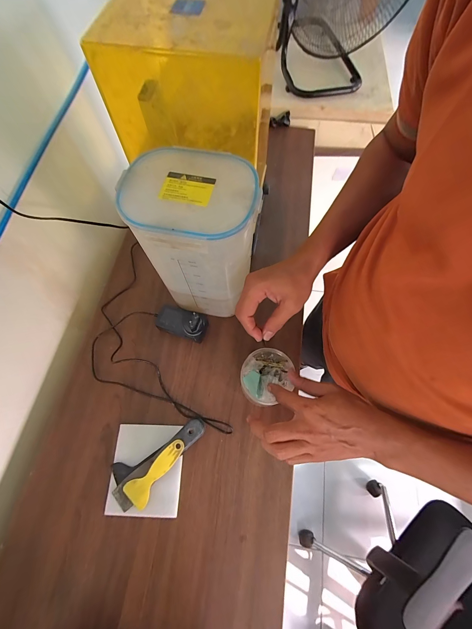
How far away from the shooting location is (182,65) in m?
0.29

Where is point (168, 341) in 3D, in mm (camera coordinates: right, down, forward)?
(-140, 57, 537)

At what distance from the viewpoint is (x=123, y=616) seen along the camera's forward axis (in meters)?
0.37

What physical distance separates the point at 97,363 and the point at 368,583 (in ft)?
3.11

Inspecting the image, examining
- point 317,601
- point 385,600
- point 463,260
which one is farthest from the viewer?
point 317,601

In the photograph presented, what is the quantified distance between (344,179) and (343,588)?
1573 mm

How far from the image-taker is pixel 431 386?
0.858 ft

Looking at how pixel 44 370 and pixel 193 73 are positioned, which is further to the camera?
pixel 44 370

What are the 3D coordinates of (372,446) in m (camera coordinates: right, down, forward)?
(0.166, 0.162, 0.314)

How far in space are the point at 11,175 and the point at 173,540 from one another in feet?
2.07

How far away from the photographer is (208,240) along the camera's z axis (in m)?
0.30

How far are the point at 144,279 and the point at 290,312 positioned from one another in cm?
37.8

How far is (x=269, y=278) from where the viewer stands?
0.35 metres

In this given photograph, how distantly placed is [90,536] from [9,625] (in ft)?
0.46

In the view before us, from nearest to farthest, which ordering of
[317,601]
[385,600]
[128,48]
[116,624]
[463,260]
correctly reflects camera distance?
[463,260] → [128,48] → [116,624] → [385,600] → [317,601]

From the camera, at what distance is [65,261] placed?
55.3 centimetres

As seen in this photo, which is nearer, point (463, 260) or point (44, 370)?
point (463, 260)

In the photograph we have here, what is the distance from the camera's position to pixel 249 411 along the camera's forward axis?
19.11 inches

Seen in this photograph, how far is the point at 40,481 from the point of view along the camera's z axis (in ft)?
1.41

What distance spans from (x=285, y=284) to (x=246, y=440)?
0.969 ft

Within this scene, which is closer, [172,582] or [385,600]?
[172,582]

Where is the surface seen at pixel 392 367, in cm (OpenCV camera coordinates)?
(17.5, 5.9, 28.7)

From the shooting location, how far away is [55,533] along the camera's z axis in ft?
1.35
